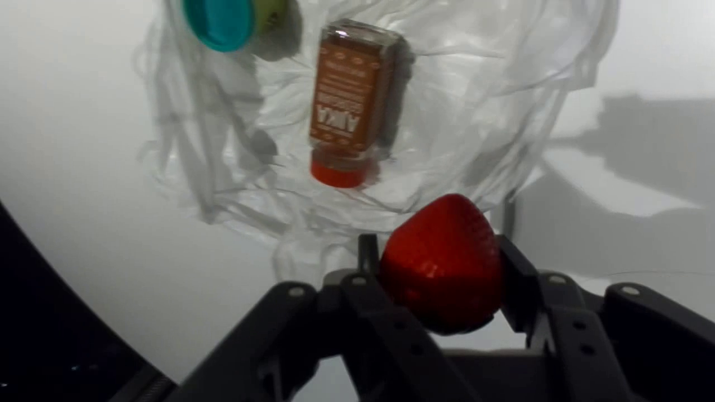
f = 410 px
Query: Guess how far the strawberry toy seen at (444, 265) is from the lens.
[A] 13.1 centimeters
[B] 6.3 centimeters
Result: A
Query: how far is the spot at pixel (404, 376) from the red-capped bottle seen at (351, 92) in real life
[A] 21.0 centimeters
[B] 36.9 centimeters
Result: A
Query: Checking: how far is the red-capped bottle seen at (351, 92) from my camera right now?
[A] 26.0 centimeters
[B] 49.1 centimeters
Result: A
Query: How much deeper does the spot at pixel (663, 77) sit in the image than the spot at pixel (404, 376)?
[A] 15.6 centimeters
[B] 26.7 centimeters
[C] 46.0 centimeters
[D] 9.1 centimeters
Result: A
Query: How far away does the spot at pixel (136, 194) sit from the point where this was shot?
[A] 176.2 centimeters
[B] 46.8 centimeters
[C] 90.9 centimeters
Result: B
